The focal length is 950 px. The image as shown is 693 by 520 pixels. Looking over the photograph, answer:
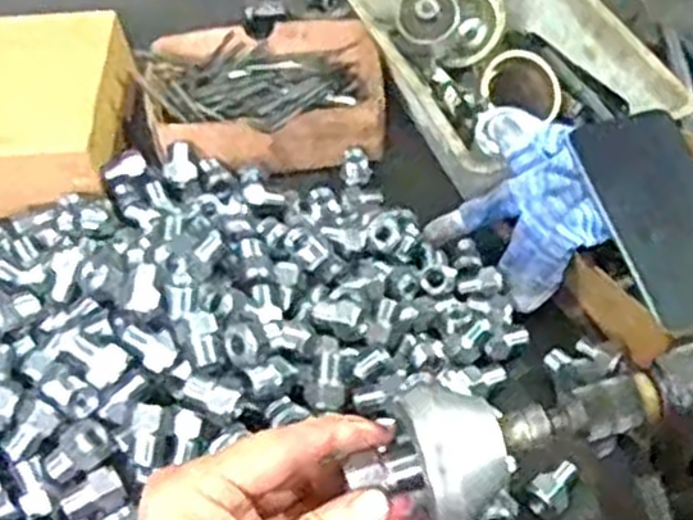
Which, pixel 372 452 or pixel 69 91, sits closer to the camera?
pixel 372 452

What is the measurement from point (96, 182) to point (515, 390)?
324mm

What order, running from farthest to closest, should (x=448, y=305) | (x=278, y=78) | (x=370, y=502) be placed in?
(x=278, y=78) > (x=448, y=305) > (x=370, y=502)

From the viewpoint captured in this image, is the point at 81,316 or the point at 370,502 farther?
the point at 81,316

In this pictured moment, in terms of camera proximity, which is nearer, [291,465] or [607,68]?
[291,465]

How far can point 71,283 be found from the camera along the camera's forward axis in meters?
0.516

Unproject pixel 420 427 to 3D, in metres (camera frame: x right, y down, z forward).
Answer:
(0.025, 0.057, 0.322)

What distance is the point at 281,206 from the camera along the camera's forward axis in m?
0.657

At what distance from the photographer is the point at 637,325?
0.534 meters

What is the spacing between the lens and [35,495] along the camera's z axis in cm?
47.4

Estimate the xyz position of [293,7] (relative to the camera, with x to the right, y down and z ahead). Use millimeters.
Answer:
(-44, -218, 842)

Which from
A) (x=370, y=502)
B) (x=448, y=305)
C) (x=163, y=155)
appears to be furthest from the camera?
(x=163, y=155)

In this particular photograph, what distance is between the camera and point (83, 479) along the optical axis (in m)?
0.468

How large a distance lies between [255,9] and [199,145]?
19.9cm

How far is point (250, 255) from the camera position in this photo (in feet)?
1.838

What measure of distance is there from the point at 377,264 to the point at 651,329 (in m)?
0.175

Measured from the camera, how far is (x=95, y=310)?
50.4cm

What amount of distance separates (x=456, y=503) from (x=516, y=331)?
267 millimetres

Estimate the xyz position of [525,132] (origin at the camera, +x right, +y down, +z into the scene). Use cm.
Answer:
(11.5, -8.1, 60.7)

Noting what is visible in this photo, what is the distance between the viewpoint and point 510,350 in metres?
0.566

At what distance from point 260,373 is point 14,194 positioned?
28.3 cm

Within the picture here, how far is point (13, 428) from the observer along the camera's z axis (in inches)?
18.67

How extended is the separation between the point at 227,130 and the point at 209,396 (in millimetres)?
265
